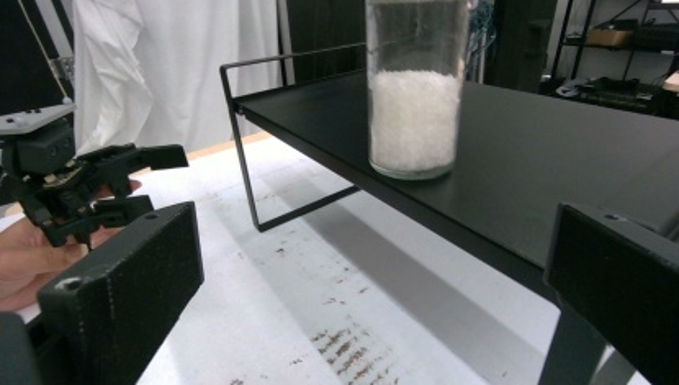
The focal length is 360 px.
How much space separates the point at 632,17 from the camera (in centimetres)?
246.0

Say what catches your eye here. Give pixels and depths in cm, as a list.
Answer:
- shelf (517, 161): 19.7 cm
- jar (414, 87): 16.0 cm

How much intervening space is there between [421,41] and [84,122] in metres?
1.82

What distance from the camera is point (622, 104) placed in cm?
236.3

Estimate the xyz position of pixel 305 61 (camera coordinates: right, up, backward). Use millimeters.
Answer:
(-203, 780, -2117)

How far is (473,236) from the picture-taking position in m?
0.15

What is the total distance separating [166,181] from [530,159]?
0.50 m

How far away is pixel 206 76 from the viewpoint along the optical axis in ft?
5.80

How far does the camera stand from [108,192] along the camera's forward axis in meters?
0.35

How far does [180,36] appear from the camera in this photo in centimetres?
165.6

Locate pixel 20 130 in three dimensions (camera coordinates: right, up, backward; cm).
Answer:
(-24.0, 4.7, -26.6)

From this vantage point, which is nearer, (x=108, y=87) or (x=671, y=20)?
(x=108, y=87)

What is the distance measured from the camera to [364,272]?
34.0cm

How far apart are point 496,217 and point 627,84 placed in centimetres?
311.3

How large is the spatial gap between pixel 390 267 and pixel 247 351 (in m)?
0.15

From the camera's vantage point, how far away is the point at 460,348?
0.27 meters

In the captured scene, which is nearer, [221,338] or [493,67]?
[221,338]

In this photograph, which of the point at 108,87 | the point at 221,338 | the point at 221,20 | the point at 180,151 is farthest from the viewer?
the point at 221,20
